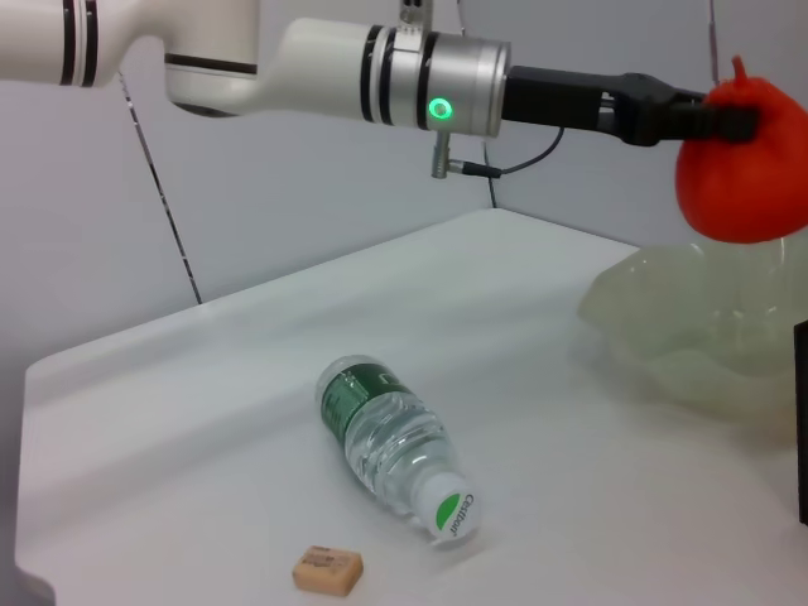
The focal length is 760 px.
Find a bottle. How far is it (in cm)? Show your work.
Pixel: (393, 443)
Opposite edges: (363, 486), (436, 415)
Span in the image = sqrt((436 - 363)^2 + (486 - 415)^2) = 102 px
True span ≈ 6.0 cm
Distance from the camera = focal length * true span / span in the image = 760 * 6.0 / 102 = 44.7 cm
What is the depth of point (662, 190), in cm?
71.8
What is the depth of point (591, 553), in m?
0.40
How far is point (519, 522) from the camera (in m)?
0.43
